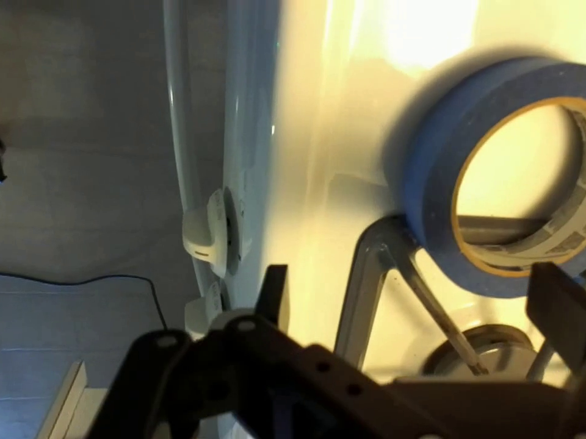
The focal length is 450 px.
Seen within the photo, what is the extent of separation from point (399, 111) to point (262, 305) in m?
0.110

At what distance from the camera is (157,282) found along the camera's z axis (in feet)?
4.527

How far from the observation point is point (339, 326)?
9.94 inches

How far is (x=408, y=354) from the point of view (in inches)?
12.04

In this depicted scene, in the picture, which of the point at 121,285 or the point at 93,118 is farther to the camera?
the point at 121,285

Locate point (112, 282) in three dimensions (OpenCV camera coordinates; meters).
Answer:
(-0.530, 0.187, 1.370)

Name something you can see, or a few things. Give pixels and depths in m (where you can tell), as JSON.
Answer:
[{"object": "dark metal grate", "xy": [361, 298], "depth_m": 0.236}, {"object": "white enamel stovetop", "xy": [325, 244], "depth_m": 0.223}, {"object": "blue ring-shaped tape roll", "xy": [436, 183]}]

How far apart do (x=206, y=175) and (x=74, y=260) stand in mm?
465

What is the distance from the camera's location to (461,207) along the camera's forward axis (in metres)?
0.222

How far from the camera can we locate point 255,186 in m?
0.223

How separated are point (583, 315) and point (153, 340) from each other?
4.52 inches

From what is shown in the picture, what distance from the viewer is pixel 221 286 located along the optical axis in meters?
0.323

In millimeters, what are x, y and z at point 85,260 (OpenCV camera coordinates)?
(-587, 116, 1325)

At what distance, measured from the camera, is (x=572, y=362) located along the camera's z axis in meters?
0.126

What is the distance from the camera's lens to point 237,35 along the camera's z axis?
25.5cm

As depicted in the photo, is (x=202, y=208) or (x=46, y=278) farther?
(x=46, y=278)

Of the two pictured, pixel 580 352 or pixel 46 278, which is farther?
pixel 46 278

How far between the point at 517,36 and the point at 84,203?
4.053 ft
